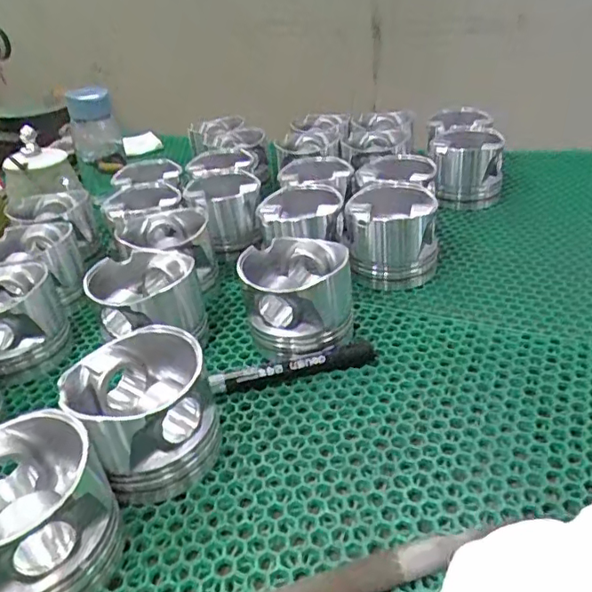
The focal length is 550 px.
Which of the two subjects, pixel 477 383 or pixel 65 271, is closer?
pixel 477 383

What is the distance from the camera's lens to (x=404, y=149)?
649 millimetres

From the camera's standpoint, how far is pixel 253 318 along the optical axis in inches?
17.35

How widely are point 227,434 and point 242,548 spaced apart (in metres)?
0.088

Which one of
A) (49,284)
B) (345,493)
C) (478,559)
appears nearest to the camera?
(478,559)

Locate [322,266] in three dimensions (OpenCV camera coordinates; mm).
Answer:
(22, -25, 462)

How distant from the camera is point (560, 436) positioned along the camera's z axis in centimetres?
35.6

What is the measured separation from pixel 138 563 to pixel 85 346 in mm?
234

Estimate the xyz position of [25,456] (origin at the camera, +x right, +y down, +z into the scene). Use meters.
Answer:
(-0.151, 0.090, 0.309)

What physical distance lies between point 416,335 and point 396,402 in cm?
8.1

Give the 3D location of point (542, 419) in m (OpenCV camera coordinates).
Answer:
(0.165, 0.082, 0.370)

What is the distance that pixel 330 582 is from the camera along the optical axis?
0.287 meters

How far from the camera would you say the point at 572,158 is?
30.27 inches

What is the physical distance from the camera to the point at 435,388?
0.405 m

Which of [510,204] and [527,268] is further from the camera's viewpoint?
[510,204]

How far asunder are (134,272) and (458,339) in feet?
0.919

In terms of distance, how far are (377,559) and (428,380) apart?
152mm

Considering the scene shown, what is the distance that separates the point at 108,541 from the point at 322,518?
0.126 metres

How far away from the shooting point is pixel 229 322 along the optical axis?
0.504 m

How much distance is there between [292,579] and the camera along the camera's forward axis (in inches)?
11.58

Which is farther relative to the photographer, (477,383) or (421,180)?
(421,180)

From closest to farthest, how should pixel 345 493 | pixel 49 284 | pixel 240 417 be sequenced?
1. pixel 345 493
2. pixel 240 417
3. pixel 49 284

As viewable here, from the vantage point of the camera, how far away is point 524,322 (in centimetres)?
46.6
